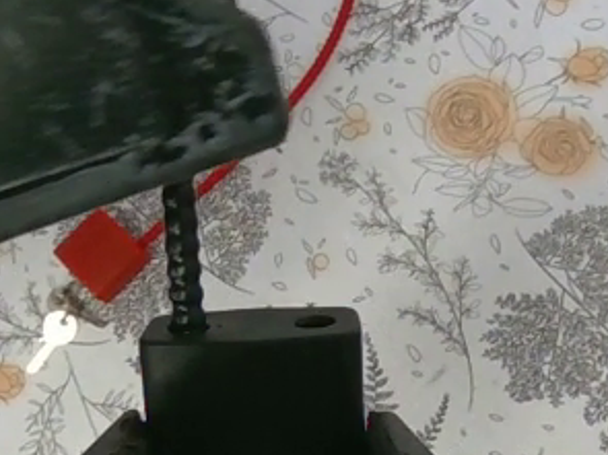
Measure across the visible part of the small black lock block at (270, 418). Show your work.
Physical span ≈ 3.2 cm
Endpoints: (146, 424), (365, 414)
Span in the image = √((365 - 146)² + (424 - 414)²) = 219 px
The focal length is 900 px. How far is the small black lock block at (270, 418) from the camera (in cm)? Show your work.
Distance = focal length × physical span / span in the image = 900 × 3.2 / 219 = 13.2 cm
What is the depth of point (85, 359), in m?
0.419
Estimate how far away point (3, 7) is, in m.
0.077
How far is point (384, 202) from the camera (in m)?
0.401
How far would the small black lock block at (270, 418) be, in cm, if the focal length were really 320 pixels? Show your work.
Distance = focal length × physical span / span in the image = 320 × 3.2 / 219 = 4.7 cm
